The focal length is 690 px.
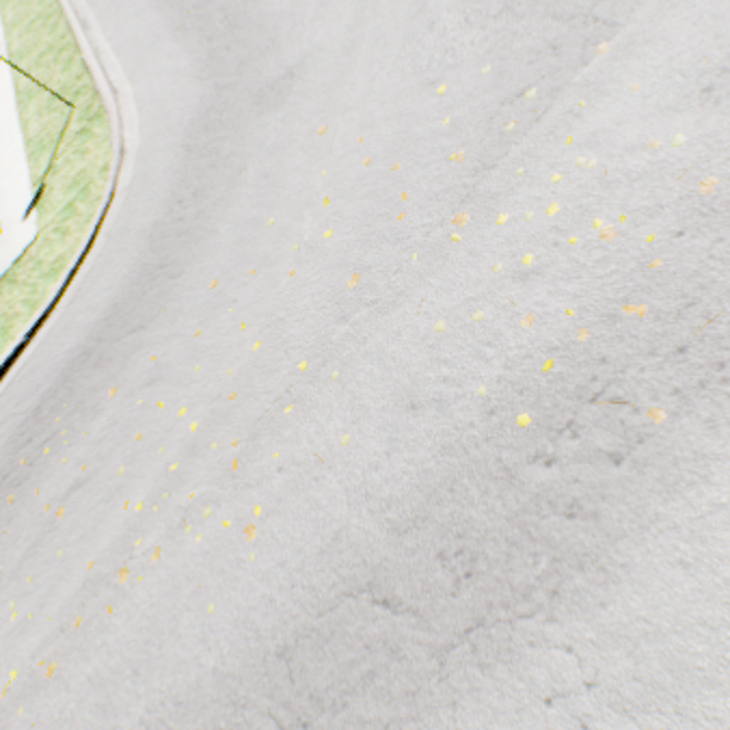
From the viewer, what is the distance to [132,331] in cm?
812

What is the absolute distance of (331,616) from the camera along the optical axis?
16.1 feet

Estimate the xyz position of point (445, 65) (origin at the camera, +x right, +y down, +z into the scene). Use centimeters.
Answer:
(79, -288, 636)

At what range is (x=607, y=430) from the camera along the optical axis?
4.09 metres

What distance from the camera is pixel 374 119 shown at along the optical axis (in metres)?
6.75

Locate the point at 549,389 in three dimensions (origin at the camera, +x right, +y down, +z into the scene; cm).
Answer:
(121, 15, 444)

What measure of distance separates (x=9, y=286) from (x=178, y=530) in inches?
253

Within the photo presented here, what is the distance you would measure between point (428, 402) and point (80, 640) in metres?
3.94

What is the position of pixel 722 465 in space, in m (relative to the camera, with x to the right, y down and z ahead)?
(1.93, 0.53, 3.62)

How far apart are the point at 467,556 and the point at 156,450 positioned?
3.66 m

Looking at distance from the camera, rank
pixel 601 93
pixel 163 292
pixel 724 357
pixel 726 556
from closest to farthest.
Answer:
pixel 726 556 → pixel 724 357 → pixel 601 93 → pixel 163 292

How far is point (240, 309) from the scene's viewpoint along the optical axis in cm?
694

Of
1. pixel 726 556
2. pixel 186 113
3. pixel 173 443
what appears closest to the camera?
pixel 726 556

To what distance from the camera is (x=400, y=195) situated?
6.07 meters

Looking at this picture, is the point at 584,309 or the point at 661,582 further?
the point at 584,309

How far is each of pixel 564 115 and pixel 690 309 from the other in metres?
2.06

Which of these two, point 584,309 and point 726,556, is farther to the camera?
point 584,309

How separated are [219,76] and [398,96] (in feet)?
12.5

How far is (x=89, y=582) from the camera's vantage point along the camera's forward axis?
6.81 meters

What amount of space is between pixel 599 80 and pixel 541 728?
14.6 feet

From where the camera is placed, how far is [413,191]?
5984 mm

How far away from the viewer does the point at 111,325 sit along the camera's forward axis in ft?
27.9

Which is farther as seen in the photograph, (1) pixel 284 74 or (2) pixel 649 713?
(1) pixel 284 74
